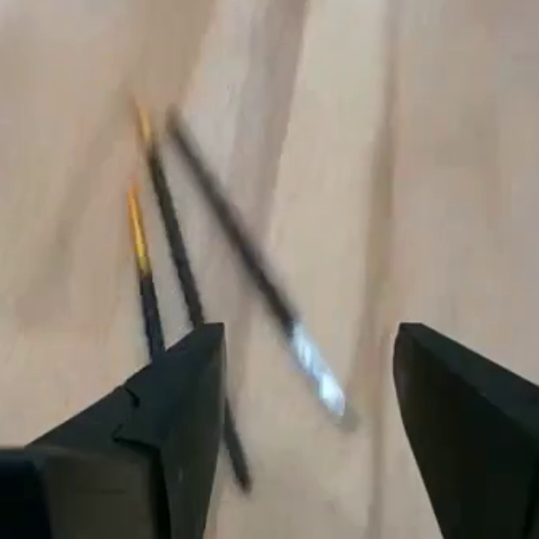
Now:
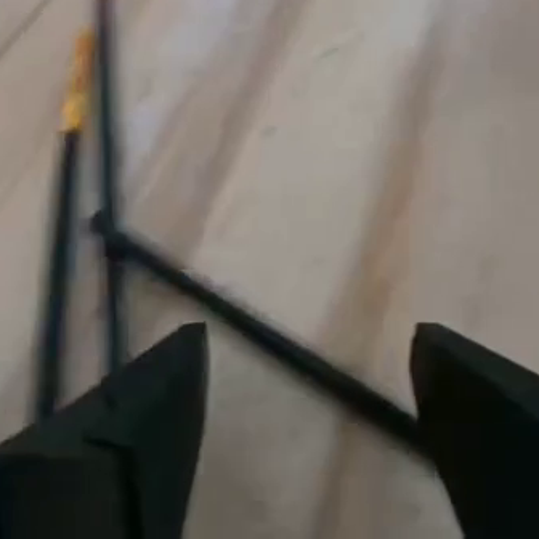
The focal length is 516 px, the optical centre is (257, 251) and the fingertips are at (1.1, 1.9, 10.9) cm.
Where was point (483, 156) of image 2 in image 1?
[439, 215]
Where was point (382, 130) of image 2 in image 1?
[363, 208]
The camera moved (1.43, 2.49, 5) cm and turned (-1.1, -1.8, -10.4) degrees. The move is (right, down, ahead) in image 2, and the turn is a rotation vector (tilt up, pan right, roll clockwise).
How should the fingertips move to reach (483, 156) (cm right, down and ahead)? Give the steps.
Same point in image 1: (439, 215)
Lens distortion: small
Without the rotation = (439, 215) rotated by (1.1, 1.8, 10.4) degrees = (462, 240)
Parallax in y = 240 - 156 = 84 px
Pixels from centre = 240 - 251 = -11 px
Depth = (focal length × move down - pixels from centre × move ahead) / parallax = (516 × 2.49 - (-11) × 5) / 84 = (1284.84 - (-55)) / 84 = 1339.84 / 84 = 16.0 cm
Right of the camera = (x - centre x) × depth / focal length = (483 - 257) × 16.0 / 516 = 7.0 cm
Down from the camera = (y - centre y) × depth / focal length = (156 - 251) × 16.0 / 516 = -2.9 cm
From the fingertips = (right, down, depth) - fingertips = (7.0, -2.9, 16.0) - (1.1, 1.9, 10.9) = (5.9, -4.8, 5.1) cm
Between the fingers? no
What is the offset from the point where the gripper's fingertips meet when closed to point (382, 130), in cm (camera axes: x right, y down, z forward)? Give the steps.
Same point in image 1: (363, 208)
Lens distortion: small
Without the rotation = (363, 208) rotated by (1.1, 1.8, 10.4) degrees = (387, 219)
Parallax in y = 219 - 130 = 89 px
Pixels from centre = 219 - 251 = -32 px
Depth = (focal length × move down - pixels from centre × move ahead) / parallax = (516 × 2.49 - (-32) × 5) / 89 = (1284.84 - (-160)) / 89 = 1444.84 / 89 = 16.2 cm
Right of the camera = (x - centre x) × depth / focal length = (382 - 257) × 16.2 / 516 = 3.9 cm
Down from the camera = (y - centre y) × depth / focal length = (130 - 251) × 16.2 / 516 = -3.8 cm
From the fingertips = (right, down, depth) - fingertips = (3.9, -3.8, 16.2) - (1.1, 1.9, 10.9) = (2.8, -5.7, 5.3) cm
Between the fingers? no
